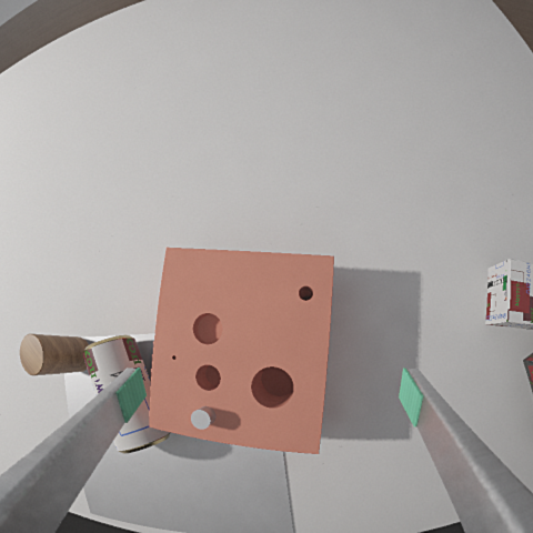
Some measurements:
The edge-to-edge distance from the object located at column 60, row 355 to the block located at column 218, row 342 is 13.1 centimeters.
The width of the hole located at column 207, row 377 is 2.4 centimeters.
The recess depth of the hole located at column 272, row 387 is 5.7 centimeters.
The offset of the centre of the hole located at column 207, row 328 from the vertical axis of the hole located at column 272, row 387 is 7.7 centimeters.
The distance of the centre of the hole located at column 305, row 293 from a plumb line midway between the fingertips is 5.7 centimeters.
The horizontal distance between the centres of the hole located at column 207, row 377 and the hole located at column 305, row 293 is 11.5 centimeters.
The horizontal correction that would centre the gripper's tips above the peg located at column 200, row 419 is 9.5 centimeters.
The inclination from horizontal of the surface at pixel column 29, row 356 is 0 degrees.
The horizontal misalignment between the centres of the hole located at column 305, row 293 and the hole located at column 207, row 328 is 9.3 centimeters.
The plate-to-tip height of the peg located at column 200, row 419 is 1.6 centimeters.
